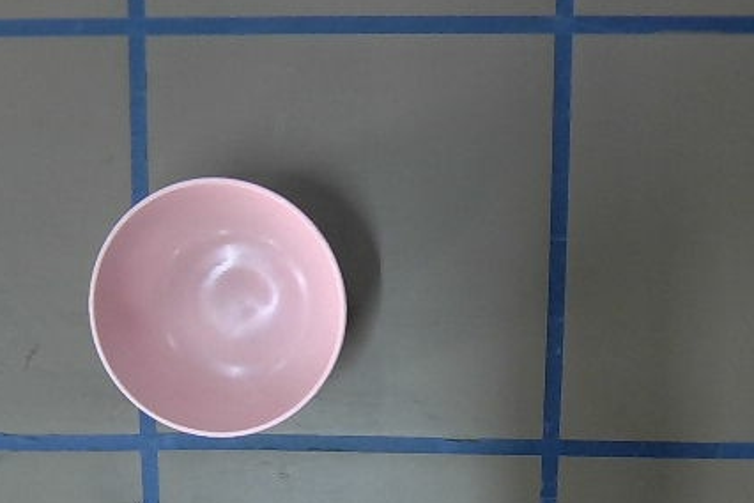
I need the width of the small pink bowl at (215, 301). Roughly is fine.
13 centimetres.
